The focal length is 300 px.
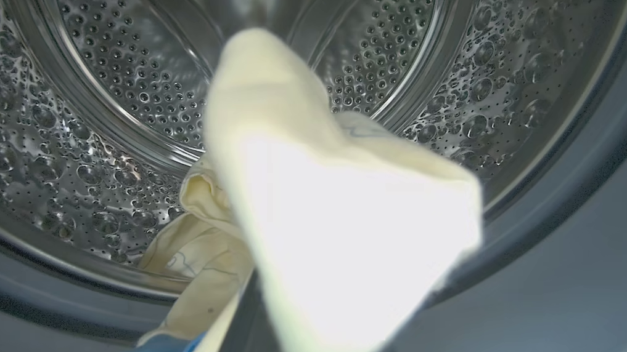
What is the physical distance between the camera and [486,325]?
0.465ft

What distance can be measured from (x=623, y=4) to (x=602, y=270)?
11.2 centimetres

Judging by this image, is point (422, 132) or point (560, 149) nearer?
point (560, 149)

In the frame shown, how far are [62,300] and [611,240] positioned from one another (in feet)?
0.795

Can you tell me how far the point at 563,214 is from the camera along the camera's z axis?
138 millimetres

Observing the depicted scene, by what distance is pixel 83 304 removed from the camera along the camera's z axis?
148 mm

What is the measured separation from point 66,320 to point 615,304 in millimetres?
231

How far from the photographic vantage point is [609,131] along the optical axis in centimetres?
12.8

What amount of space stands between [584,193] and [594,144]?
0.89 inches

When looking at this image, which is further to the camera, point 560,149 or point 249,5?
point 249,5

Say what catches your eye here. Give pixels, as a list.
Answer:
- drum [115, 69]
- cream clothes [336, 210]

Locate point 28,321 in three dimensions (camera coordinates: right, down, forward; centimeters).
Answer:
(-12.2, 6.3, 12.4)

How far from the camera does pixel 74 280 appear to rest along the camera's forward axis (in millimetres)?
153

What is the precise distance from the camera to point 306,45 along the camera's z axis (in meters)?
0.361

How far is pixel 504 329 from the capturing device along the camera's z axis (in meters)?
0.136

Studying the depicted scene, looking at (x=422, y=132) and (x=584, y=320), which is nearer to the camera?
(x=584, y=320)

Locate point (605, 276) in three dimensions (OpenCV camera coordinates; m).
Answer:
(0.114, 0.039, 0.117)

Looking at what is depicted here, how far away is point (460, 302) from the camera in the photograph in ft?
0.504
